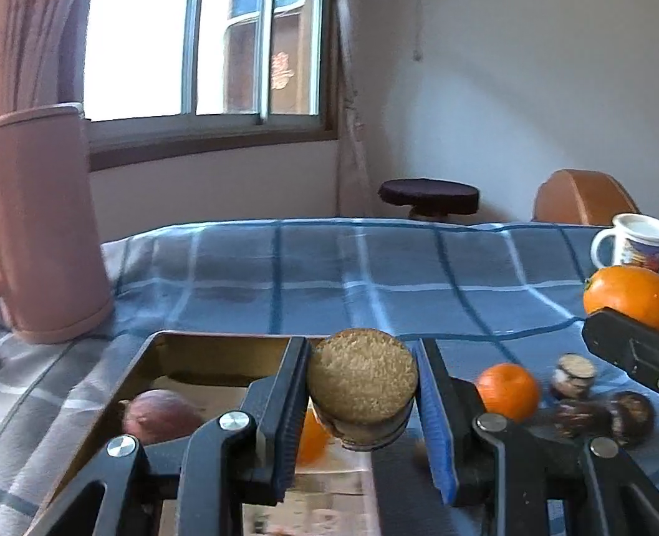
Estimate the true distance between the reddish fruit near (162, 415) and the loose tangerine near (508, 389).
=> The distance is about 0.21 m.
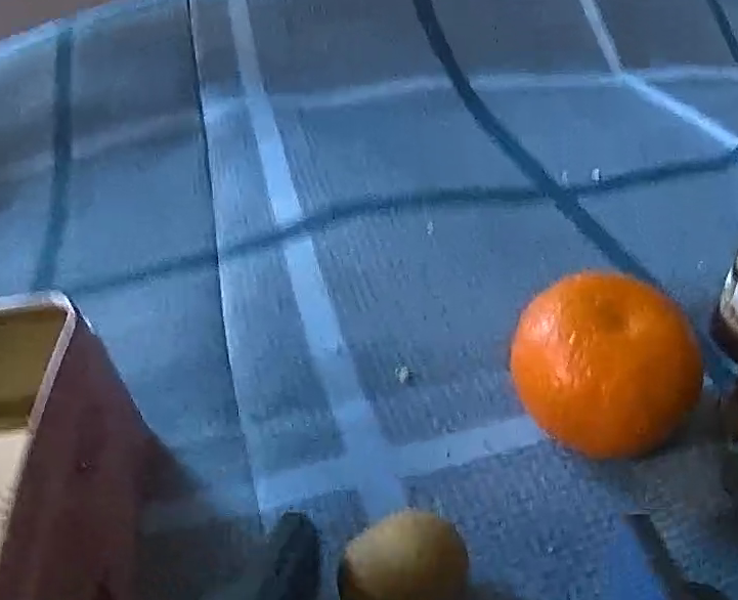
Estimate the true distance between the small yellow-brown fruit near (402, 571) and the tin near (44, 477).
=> The distance is about 0.07 m.
